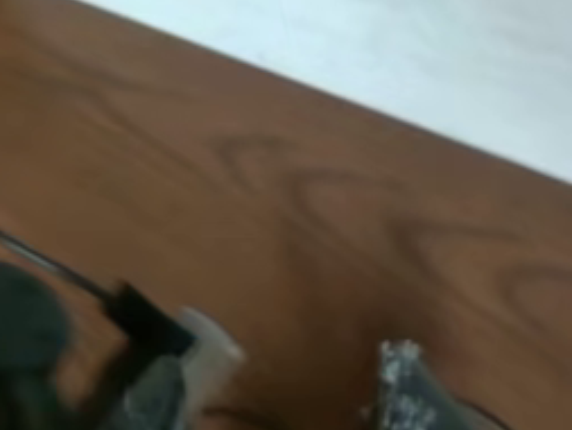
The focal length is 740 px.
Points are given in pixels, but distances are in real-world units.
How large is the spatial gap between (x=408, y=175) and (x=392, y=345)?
15.9 cm

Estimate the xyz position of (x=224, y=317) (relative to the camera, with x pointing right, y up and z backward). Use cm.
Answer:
(-5.0, -8.3, -60.8)

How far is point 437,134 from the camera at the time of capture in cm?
66.5

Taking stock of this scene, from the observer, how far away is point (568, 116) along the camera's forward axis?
0.546 meters

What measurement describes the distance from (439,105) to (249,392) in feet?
0.941

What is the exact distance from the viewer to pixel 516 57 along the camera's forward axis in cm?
53.2

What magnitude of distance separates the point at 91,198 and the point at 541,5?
450mm

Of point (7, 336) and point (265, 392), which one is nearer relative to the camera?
point (7, 336)

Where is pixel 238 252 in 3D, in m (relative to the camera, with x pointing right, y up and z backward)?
(-0.041, -0.031, -0.642)

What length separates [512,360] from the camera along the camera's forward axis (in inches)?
21.04

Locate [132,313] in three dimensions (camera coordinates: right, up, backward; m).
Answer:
(-0.079, -0.050, -0.380)

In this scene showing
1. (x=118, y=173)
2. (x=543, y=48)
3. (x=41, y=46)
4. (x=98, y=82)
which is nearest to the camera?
(x=543, y=48)

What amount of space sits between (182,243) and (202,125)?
0.140 metres

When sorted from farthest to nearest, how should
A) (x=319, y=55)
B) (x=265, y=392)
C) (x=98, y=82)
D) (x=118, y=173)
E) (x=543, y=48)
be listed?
(x=98, y=82) > (x=118, y=173) > (x=319, y=55) > (x=265, y=392) > (x=543, y=48)

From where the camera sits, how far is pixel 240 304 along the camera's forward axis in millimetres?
611

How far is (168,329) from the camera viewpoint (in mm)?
364

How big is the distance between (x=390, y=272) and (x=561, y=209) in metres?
0.146

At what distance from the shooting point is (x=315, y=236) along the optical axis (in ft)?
2.076

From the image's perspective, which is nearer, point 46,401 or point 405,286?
point 46,401

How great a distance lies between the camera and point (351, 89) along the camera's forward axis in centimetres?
69.4

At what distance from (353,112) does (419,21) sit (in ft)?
0.502

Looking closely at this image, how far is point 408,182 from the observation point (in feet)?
2.110
